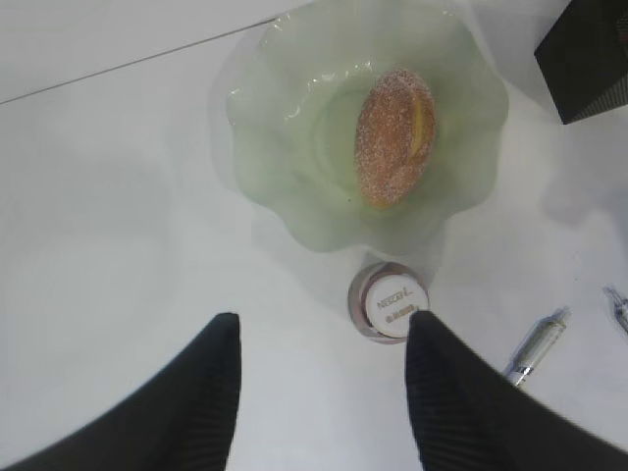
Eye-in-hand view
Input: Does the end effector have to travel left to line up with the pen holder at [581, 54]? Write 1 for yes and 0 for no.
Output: 0
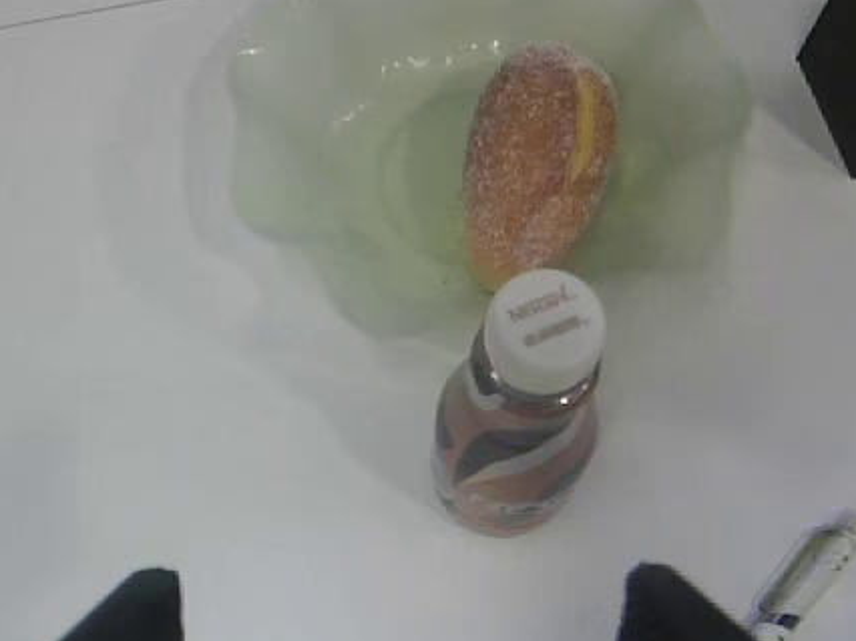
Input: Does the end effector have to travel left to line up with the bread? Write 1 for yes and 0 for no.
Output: 0
